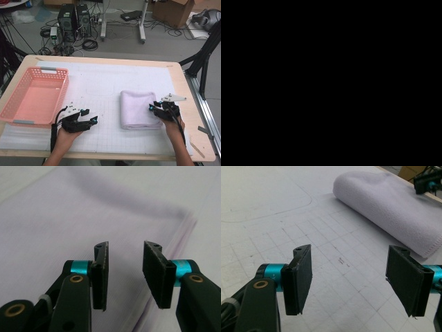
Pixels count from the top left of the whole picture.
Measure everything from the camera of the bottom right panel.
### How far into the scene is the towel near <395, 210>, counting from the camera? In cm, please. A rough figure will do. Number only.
21

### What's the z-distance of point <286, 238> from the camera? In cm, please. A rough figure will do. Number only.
18

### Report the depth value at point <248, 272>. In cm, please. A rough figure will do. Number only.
14

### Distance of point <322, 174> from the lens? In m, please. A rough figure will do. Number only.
0.35

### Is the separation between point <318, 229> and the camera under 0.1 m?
No

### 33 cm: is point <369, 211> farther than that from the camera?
No

